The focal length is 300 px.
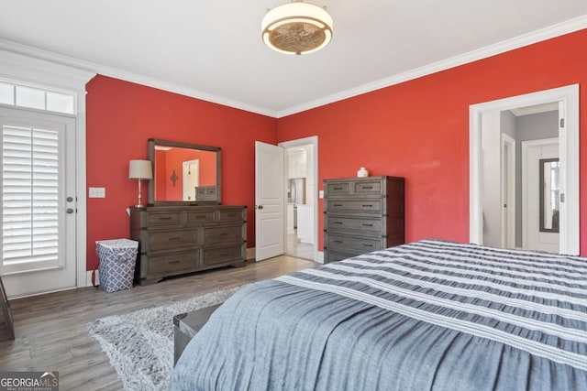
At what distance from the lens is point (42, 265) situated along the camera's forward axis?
3.20m

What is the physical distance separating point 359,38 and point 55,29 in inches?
112

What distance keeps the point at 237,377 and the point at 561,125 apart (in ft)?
11.6

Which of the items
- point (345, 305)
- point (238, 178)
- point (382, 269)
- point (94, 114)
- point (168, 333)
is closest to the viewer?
point (345, 305)

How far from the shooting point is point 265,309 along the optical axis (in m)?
0.97

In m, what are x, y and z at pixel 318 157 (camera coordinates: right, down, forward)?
(0.41, -0.62, 4.93)

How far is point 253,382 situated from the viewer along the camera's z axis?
0.89 metres

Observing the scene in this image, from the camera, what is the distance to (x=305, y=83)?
13.6 feet

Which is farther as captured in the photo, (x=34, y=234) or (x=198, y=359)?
(x=34, y=234)

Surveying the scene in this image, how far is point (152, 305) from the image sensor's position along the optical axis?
9.43ft

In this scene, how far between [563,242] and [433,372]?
123 inches

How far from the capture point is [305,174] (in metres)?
8.67

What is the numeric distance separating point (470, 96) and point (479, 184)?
99 centimetres

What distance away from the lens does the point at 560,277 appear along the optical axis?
1.30m

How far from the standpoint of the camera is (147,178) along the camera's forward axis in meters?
3.75

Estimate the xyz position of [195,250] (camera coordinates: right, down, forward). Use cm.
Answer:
(-130, 73, 399)

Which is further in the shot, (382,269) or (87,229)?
(87,229)

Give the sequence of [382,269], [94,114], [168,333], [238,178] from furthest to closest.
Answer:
[238,178], [94,114], [168,333], [382,269]

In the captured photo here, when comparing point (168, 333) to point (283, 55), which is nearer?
point (168, 333)

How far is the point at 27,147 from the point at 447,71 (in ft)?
15.3

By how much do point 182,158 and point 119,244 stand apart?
56.6 inches

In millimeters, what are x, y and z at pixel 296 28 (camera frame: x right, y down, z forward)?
(23, -1205, 2170)

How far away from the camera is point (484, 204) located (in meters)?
4.84
